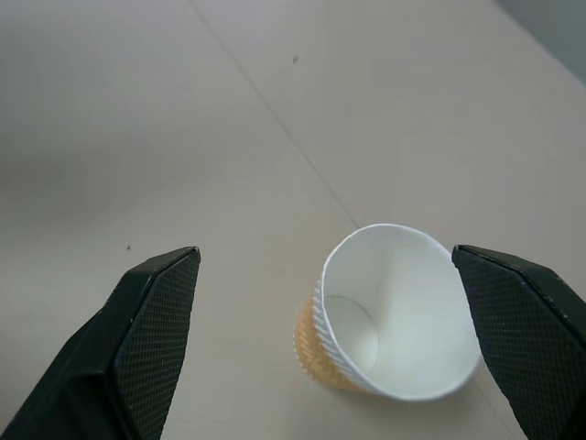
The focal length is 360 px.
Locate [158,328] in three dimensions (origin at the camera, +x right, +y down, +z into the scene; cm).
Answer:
(-2.6, 2.2, 7.3)

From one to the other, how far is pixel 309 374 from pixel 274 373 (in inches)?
0.87

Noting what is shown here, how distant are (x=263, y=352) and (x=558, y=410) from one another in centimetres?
17.4

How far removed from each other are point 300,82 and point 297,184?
0.12 metres

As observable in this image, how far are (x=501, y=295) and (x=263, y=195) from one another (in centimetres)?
20.9

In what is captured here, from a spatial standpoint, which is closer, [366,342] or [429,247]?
[429,247]

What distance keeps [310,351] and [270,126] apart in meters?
0.19

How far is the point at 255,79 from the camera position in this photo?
0.34m

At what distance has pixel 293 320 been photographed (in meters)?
0.23

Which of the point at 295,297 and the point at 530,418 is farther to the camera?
the point at 295,297

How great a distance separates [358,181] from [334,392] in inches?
6.49

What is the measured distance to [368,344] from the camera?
23.5 cm

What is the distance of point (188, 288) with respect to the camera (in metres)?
0.09

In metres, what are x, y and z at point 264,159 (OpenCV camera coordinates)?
(-0.019, -0.051, 0.293)

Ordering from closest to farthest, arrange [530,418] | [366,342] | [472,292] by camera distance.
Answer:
[530,418] < [472,292] < [366,342]

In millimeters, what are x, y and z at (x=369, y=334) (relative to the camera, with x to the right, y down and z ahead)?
(54, 74, 240)

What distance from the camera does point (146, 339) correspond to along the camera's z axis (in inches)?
2.66

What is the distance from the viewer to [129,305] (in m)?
0.07

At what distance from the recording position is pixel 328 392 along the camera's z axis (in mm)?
217

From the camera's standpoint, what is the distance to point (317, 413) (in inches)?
8.30

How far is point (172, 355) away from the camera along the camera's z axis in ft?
0.26

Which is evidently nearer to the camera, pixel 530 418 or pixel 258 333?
pixel 530 418

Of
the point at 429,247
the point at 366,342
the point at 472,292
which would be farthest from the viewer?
the point at 366,342
